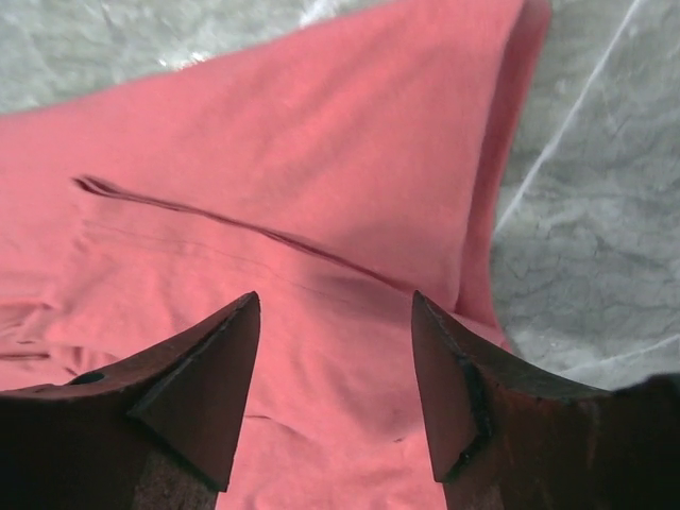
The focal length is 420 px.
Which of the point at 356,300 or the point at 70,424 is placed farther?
the point at 356,300

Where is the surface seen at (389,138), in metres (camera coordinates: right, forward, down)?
(0.015, 0.156, -0.043)

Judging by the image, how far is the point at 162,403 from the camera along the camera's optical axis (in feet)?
0.239

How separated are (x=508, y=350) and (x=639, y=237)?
6.8cm

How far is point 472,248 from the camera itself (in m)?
0.169

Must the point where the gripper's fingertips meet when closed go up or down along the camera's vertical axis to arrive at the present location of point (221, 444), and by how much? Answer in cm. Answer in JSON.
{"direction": "down", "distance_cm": 3.0}

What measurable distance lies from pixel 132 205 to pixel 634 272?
0.211 metres

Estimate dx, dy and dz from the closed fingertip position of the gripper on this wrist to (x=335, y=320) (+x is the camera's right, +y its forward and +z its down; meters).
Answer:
(-0.001, 0.036, 0.011)

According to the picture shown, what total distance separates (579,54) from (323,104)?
9.2cm

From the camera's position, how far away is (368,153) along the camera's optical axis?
159 millimetres

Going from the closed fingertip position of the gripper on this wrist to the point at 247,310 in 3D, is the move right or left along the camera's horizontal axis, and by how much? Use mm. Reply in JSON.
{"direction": "left", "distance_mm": 26}

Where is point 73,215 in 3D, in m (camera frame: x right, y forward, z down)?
(-0.129, 0.195, -0.018)

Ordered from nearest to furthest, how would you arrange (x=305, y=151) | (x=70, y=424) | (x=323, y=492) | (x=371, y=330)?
(x=70, y=424), (x=305, y=151), (x=371, y=330), (x=323, y=492)

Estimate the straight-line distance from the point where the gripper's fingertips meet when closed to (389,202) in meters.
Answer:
0.046

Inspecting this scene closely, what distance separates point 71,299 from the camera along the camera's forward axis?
21.1cm

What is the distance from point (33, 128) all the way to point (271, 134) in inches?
4.66

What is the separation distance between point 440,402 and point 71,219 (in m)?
0.189

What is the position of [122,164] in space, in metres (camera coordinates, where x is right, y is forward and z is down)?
(-0.098, 0.180, -0.038)

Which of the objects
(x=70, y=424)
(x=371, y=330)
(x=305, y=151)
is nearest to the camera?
(x=70, y=424)

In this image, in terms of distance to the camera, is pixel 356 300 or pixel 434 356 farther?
pixel 356 300

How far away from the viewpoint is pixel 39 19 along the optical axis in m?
0.190

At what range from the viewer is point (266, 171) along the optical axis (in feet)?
0.552

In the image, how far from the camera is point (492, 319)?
17.8 cm

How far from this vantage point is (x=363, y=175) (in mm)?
162

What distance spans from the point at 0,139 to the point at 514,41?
0.229 m

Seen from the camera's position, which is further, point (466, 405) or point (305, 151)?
point (305, 151)

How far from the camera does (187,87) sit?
0.166m
